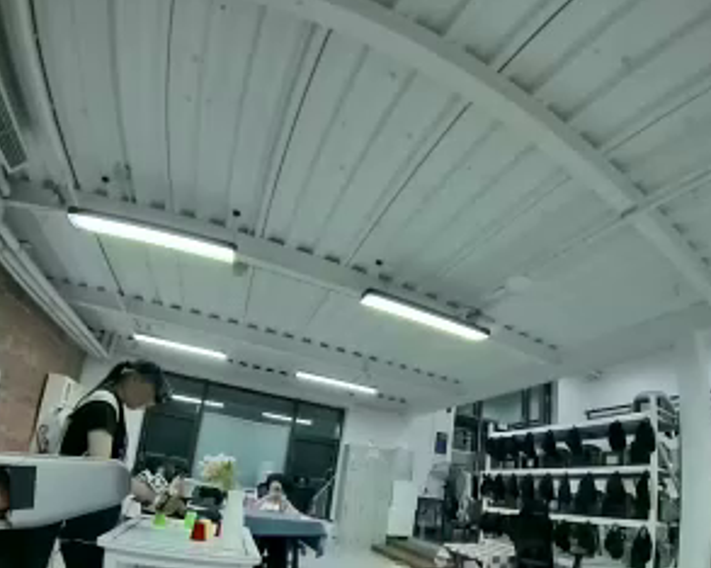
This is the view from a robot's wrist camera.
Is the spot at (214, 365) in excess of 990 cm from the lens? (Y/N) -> N
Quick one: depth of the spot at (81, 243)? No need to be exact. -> The depth is 348 cm.
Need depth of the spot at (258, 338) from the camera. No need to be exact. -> Roughly 477 cm from the viewpoint.
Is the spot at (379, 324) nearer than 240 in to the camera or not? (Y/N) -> Y
